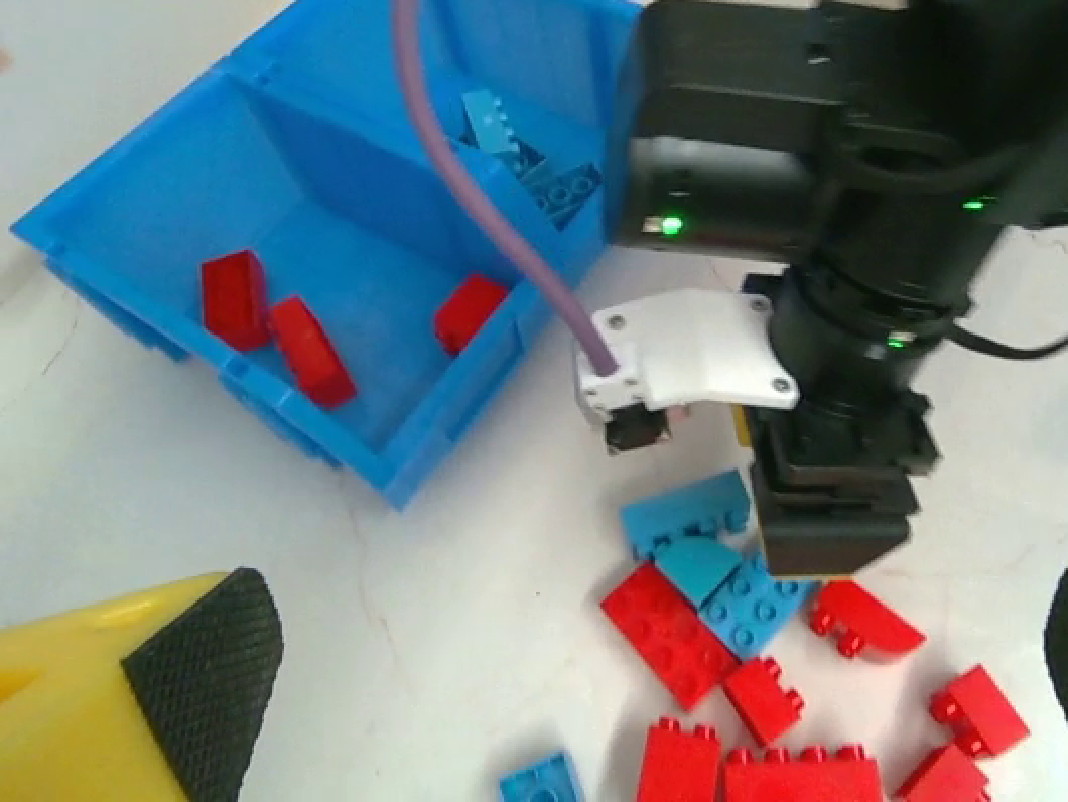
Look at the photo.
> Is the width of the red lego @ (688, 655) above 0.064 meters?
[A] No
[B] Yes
A
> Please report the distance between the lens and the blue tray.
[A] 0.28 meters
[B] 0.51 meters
B
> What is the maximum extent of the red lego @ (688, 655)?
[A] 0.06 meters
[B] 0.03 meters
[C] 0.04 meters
A
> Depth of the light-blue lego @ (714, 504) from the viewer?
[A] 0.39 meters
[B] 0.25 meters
A
